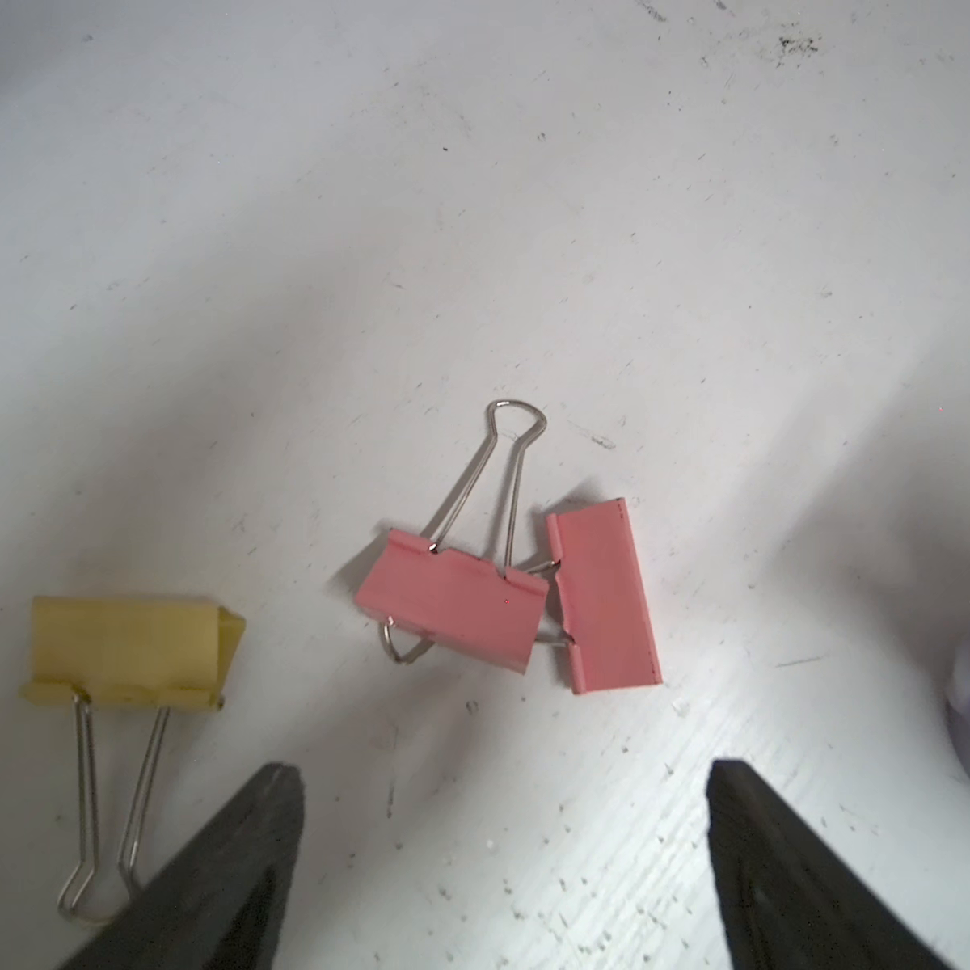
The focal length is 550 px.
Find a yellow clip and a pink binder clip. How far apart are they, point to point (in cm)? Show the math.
Yellow clip: pixel (120, 651), depth ≈ 14.8 cm
Pink binder clip: pixel (432, 591), depth ≈ 15.8 cm
Gap in the image plane ≈ 8.5 cm
Depth gap = 15.8 − 14.8 = 1.0 cm
Total distance = √(gap in the image plane² + depth gap²) = √(8.5² + 1.0²) = 8.6 cm
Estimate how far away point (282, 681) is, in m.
0.16
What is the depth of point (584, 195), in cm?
21.5
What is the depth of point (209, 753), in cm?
15.8
